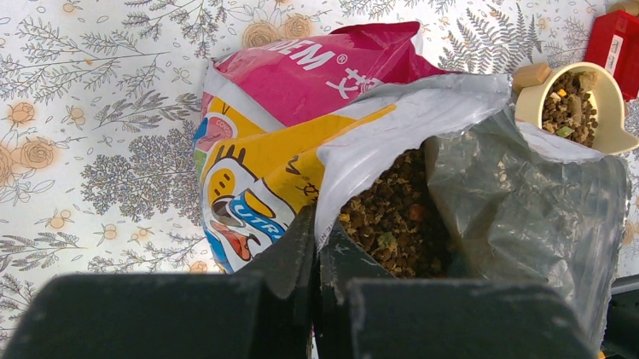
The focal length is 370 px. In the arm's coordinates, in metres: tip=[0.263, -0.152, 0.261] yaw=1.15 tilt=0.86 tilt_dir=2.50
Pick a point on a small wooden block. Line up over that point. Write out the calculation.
Small wooden block: pixel (530, 76)
Going straight down, the gripper lands at: (260, 176)
Gap right in the picture ≈ 0.308 m
Gap up in the picture ≈ 0.117 m
Picture right, in the arm's axes = (cos(yaw), sin(yaw)) = (cos(1.15), sin(1.15)) = (0.408, 0.913)
Picture up, in the arm's axes = (-sin(yaw), cos(yaw)) = (-0.913, 0.408)
Move = gap right * picture right + gap up * picture up = 0.308 * (0.408, 0.913) + 0.117 * (-0.913, 0.408) = (0.019, 0.329) m
Target = tip + move = (0.263, -0.152) + (0.019, 0.329) = (0.282, 0.177) m
Length of the move = sqrt(0.019^2 + 0.329^2) = 0.330 m
Already lined up (within 0.02 m)? 0.330 >= 0.02, so no
